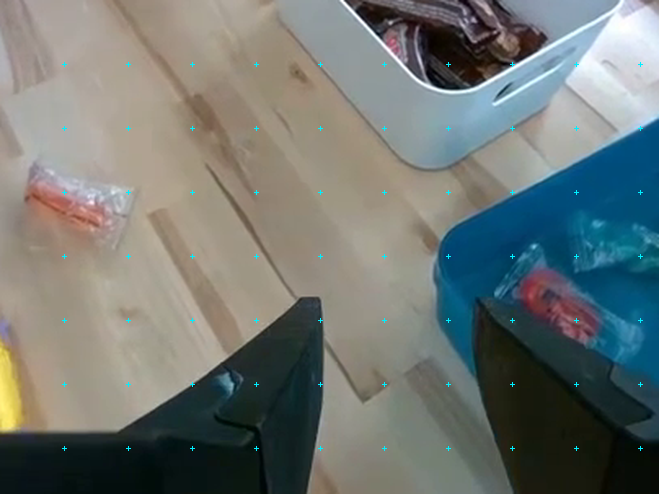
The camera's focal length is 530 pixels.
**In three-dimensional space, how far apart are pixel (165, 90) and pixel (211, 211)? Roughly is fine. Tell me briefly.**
~97 millimeters

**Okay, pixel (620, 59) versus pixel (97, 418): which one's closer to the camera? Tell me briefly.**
Pixel (97, 418) is nearer.

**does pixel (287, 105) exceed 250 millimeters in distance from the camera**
yep

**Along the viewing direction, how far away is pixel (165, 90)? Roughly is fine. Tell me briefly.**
Somewhere near 349 millimeters.

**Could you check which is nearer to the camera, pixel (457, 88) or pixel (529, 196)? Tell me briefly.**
Pixel (529, 196) is closer to the camera.

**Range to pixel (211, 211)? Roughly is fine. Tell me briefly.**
The camera is 311 millimeters from pixel (211, 211).

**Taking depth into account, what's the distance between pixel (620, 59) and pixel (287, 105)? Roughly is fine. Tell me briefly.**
The distance is about 233 millimeters.

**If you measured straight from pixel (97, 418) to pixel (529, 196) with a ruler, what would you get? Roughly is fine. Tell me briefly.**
~232 millimeters

